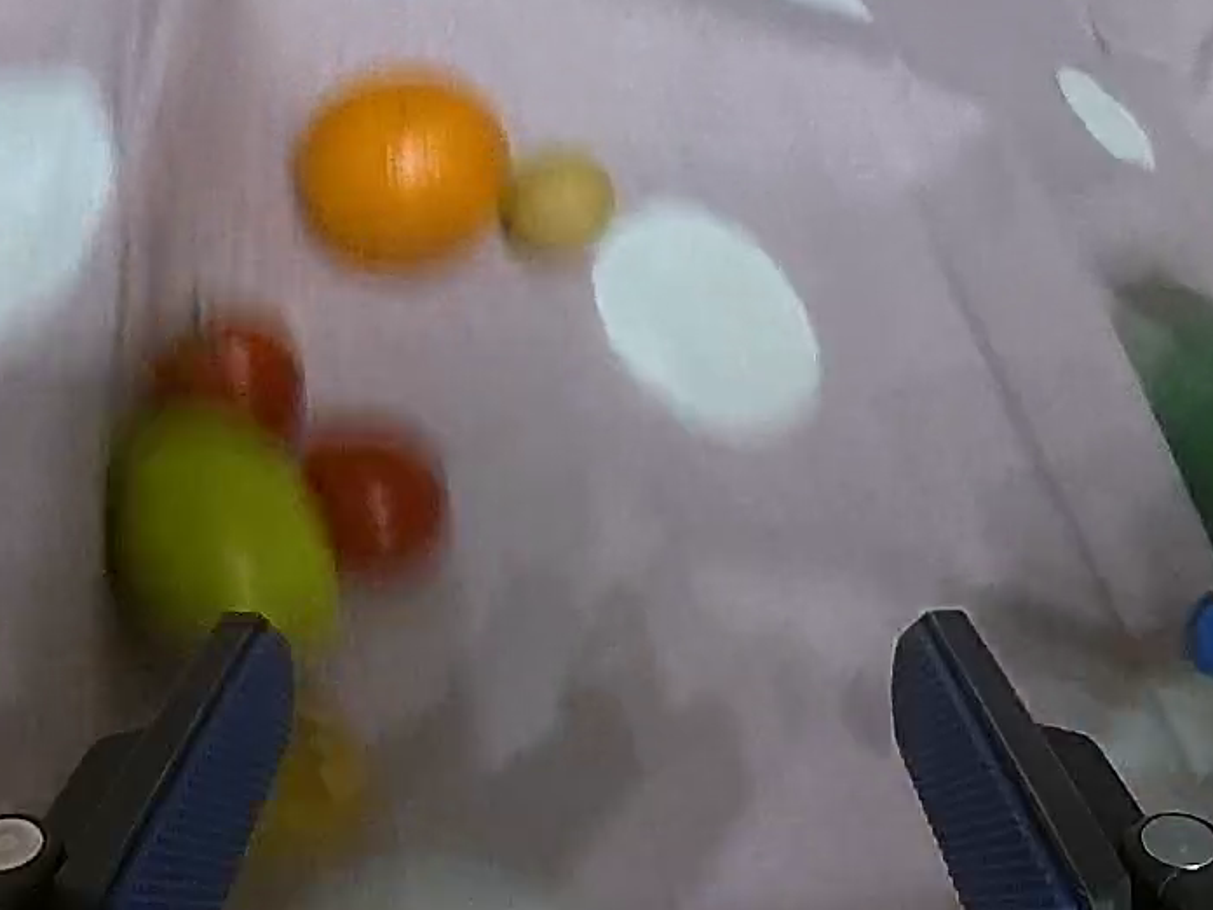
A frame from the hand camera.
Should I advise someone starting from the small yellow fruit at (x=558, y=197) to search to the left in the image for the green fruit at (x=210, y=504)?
yes
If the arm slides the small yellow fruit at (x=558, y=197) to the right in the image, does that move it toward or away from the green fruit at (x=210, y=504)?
away from
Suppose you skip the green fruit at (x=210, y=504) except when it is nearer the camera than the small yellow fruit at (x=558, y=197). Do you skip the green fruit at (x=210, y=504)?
no
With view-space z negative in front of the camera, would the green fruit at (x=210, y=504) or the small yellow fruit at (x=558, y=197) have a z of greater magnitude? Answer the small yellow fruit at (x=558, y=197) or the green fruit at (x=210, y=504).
the small yellow fruit
